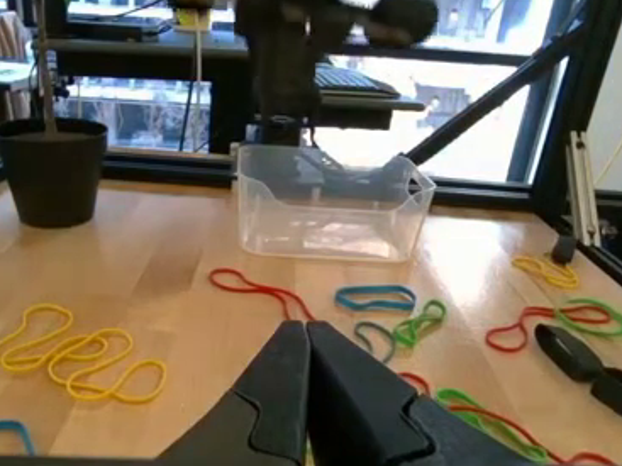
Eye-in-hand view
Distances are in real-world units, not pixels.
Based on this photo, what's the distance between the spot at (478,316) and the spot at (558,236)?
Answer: 0.270 meters.
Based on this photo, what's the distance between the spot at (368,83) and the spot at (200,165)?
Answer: 0.548 meters.
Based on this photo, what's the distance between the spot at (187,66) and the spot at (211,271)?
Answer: 0.743 meters.
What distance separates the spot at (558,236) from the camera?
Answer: 0.705 meters.
